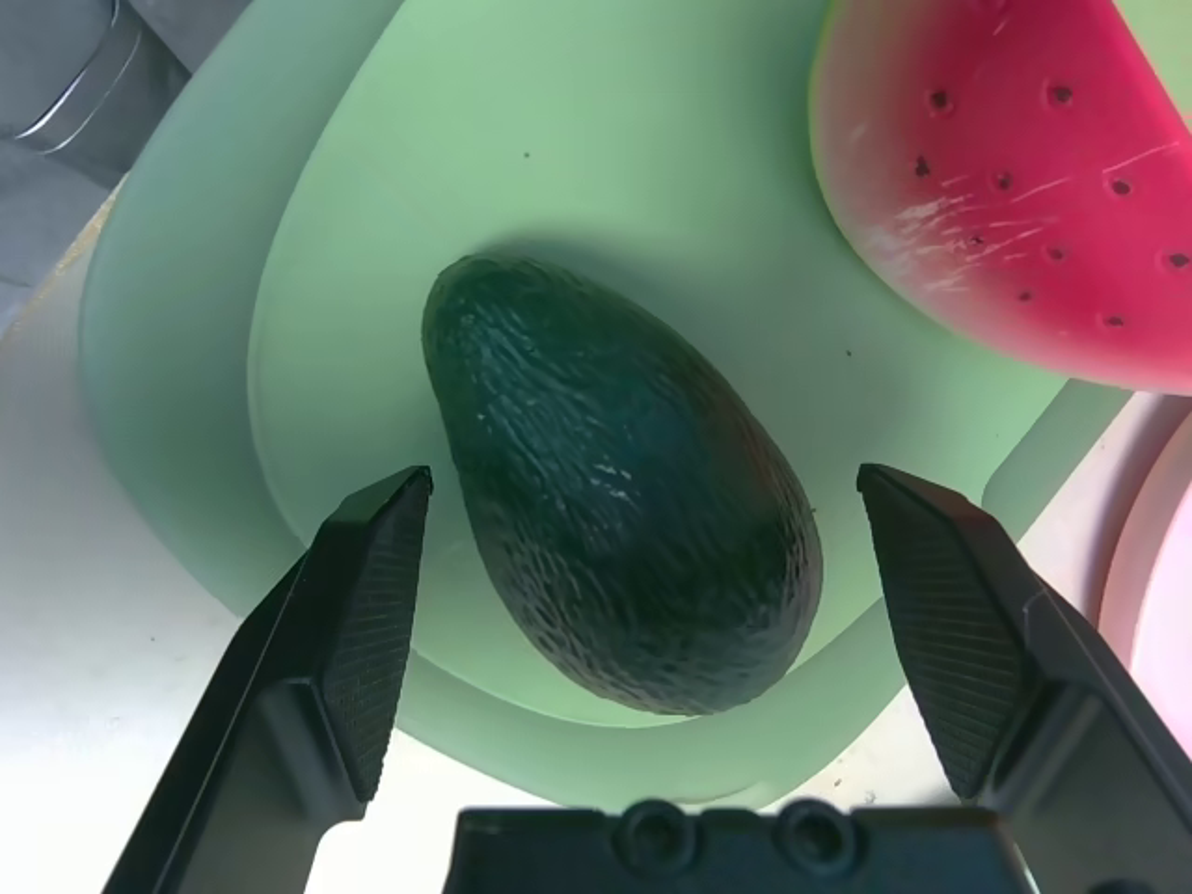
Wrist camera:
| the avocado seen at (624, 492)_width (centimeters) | 5.2 |
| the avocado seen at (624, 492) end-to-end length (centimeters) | 9.4 |
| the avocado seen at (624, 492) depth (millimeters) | 110 |
